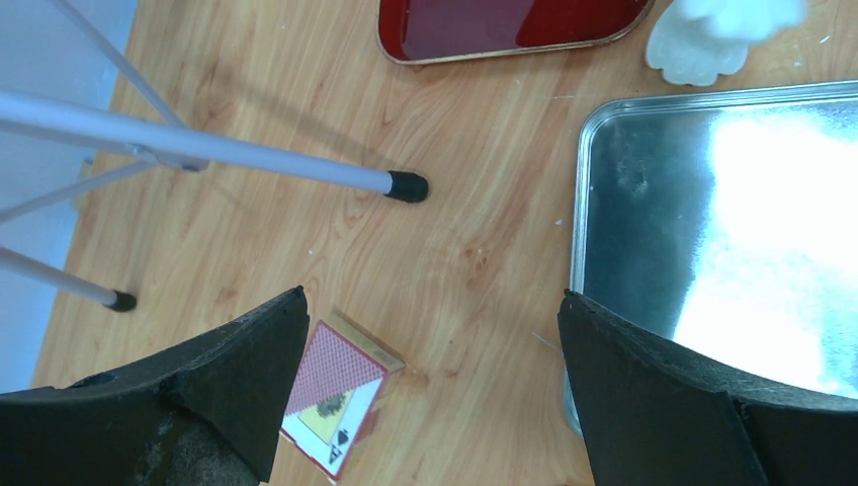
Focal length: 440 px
The gripper's remaining advance to be level with the silver tray at [716, 237] is 2.4 inches.
The gripper's remaining advance to be level with the white tripod is 3.4 inches.
The gripper's remaining advance to be level with the red tray at [433, 30] is 8.4 inches.
The left/right gap between the gripper fingers and the white tripod measures 4.9 inches left.
The lateral offset of the silver tray at [716, 237] from the gripper fingertips is 5.6 inches right.
